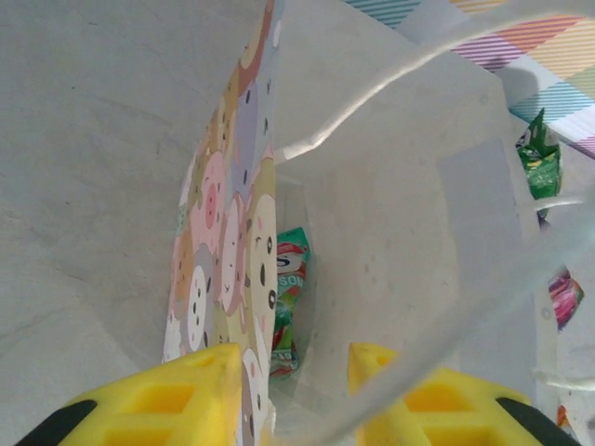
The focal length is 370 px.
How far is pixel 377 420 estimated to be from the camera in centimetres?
6.2

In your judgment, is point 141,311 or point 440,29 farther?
point 440,29

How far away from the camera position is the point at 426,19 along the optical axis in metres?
0.492

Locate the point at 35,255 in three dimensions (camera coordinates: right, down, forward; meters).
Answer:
(-0.218, 0.026, 0.307)

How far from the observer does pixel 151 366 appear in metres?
0.330

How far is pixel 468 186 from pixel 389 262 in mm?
91

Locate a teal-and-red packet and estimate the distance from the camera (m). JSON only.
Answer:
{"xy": [291, 289], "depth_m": 0.322}

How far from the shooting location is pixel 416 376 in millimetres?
71

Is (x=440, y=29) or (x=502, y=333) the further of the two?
(x=440, y=29)

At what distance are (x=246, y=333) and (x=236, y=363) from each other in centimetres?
2.6

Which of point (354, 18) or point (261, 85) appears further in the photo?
point (354, 18)

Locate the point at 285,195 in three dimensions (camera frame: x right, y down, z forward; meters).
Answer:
(-0.007, -0.032, 0.412)

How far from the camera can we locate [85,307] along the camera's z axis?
1.037 ft

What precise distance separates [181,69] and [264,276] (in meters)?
0.353

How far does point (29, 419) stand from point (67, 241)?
0.475 feet

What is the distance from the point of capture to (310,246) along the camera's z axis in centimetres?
39.7

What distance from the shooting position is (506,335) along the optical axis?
190 mm

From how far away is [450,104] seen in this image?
203 millimetres
